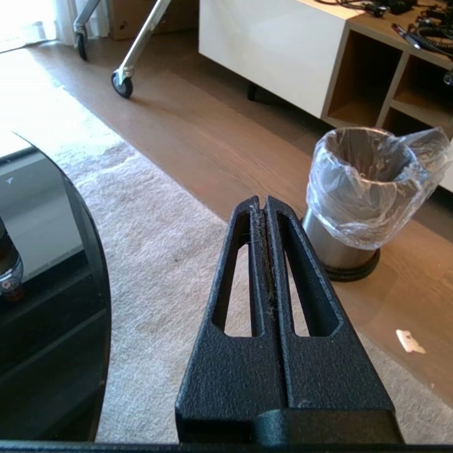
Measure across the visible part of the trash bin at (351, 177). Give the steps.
Actual span ≈ 23.3 cm
Opposite edges: (314, 149), (407, 220)
Span in pixels = √((407 - 314)² + (220 - 149)²) = 117 px
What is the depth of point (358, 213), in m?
0.822
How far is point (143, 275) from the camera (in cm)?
97.0
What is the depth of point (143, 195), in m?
1.160
